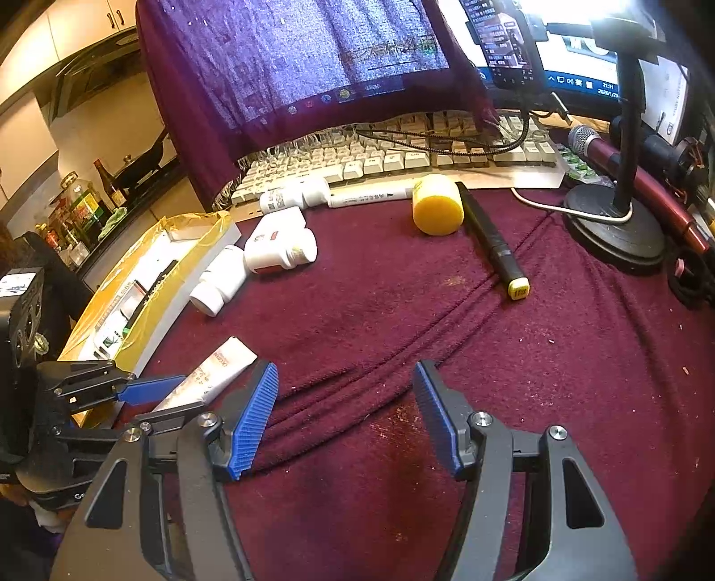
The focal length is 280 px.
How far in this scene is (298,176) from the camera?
1.052ft

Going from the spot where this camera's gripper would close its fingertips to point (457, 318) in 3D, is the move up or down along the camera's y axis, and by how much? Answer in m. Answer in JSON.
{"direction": "up", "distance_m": 0.022}

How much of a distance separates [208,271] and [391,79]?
313mm

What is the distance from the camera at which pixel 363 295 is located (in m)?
0.185

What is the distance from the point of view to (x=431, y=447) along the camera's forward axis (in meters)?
0.107

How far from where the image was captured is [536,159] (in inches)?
8.10

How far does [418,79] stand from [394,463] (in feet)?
1.248

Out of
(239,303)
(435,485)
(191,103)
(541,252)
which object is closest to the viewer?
(435,485)

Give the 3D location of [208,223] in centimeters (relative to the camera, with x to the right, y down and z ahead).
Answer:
(-17.5, -9.1, 32.0)

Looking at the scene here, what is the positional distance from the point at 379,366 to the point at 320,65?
363mm

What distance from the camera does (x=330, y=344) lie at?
166mm

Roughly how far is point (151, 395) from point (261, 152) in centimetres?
37.3

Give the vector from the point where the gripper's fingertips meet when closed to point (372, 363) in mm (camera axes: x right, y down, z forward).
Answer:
(14, 2, 19)

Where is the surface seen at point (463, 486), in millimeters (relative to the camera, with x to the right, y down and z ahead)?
(51, 83, 89)

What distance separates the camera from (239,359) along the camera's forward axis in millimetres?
174

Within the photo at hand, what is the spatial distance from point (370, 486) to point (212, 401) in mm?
116

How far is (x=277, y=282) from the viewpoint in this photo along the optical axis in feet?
0.744

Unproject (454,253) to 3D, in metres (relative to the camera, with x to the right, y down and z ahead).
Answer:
(0.078, -0.028, 0.182)

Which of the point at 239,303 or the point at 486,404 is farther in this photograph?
the point at 239,303

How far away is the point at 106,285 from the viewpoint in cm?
29.1

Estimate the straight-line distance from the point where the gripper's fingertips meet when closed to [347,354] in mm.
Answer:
28

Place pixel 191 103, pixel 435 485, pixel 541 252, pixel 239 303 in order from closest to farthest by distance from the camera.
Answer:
pixel 435 485 < pixel 541 252 < pixel 239 303 < pixel 191 103

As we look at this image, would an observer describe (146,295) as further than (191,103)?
No

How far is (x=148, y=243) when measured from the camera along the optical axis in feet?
1.144

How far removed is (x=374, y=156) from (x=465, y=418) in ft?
0.947

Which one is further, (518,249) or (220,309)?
(220,309)

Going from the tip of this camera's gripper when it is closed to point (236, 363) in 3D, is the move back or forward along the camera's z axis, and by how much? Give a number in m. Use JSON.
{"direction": "forward", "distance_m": 0.041}
